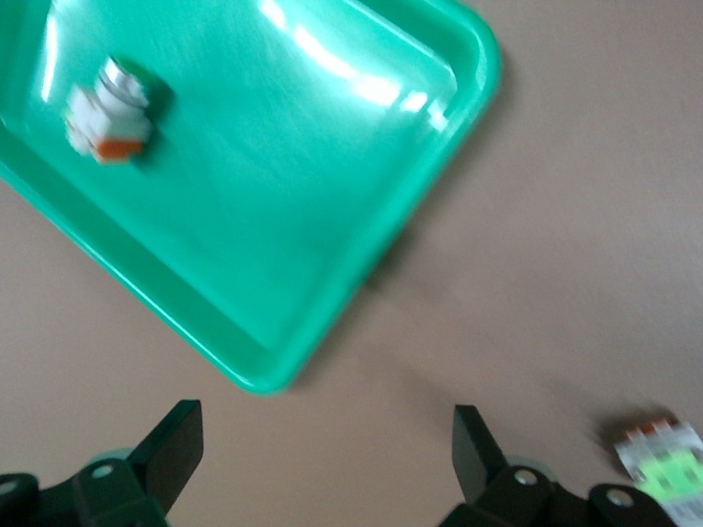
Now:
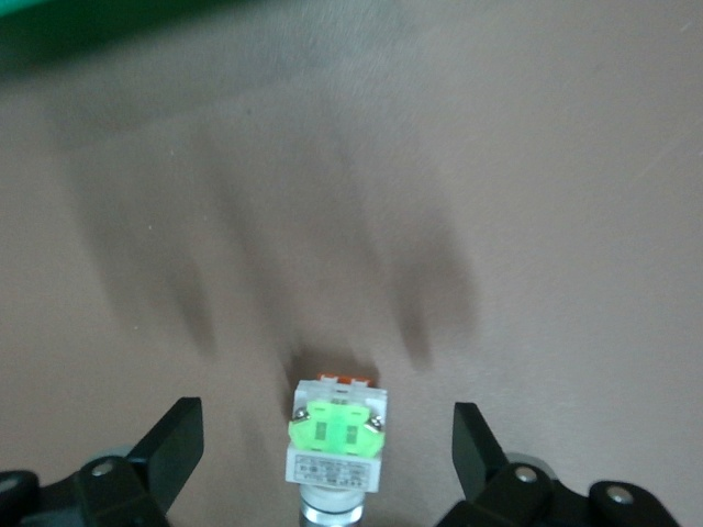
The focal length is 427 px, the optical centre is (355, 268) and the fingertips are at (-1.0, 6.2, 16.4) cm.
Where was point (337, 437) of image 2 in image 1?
[681, 481]
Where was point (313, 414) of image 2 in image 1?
[650, 473]
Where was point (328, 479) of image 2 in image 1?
[697, 516]
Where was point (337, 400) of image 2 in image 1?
[658, 453]
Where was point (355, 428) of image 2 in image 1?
[689, 468]
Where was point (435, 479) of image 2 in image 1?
out of view
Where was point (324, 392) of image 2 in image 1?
[645, 452]
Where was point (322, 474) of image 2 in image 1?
[690, 515]
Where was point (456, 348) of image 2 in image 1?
out of view
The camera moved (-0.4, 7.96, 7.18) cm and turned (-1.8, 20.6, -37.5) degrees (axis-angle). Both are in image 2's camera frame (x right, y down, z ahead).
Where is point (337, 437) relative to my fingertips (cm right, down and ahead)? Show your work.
In image 1: (681, 481)
Lens distortion: small
With the camera's turn undone = (681, 481) rotated by (1.8, -20.6, 37.5) degrees = (334, 529)
Shift in y = 529 − 437 = 92 px
Pixels from centre = 529 − 268 = 261 px
Depth = (focal length × move down − pixels from centre × move ahead) ÷ shift = (427 × 7.96 − 261 × 7.18) ÷ 92 = (3398.92 − 1873.98) ÷ 92 = 1524.94 ÷ 92 = 16.6 cm
Right of the camera = (x − centre x) × depth ÷ focal length = (337 − 355) × 16.6 ÷ 427 = -0.7 cm
Down from the camera = (y − centre y) × depth ÷ focal length = (437 − 268) × 16.6 ÷ 427 = 6.6 cm
From the fingertips = (right, down, depth) − fingertips = (-0.7, 6.6, 16.6) − (-1.0, 6.2, 16.4) = (0.3, 0.4, 0.2) cm
Between the fingers? yes
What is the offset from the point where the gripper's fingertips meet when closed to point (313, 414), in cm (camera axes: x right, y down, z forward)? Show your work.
In image 1: (650, 473)
Lens distortion: small
With the camera's turn undone = (650, 473) rotated by (1.8, -20.6, 37.5) degrees = (318, 513)
Shift in y = 513 − 414 = 99 px
Pixels from centre = 513 − 268 = 245 px
Depth = (focal length × move down − pixels from centre × move ahead) ÷ shift = (427 × 7.96 − 245 × 7.18) ÷ 99 = (3398.92 − 1759.1) ÷ 99 = 1639.82 ÷ 99 = 16.6 cm
Right of the camera = (x − centre x) × depth ÷ focal length = (313 − 355) × 16.6 ÷ 427 = -1.6 cm
Down from the camera = (y − centre y) × depth ÷ focal length = (414 − 268) × 16.6 ÷ 427 = 5.7 cm
From the fingertips = (right, down, depth) − fingertips = (-1.6, 5.7, 16.6) − (-1.0, 6.2, 16.4) = (-0.6, -0.5, 0.2) cm
Between the fingers? yes
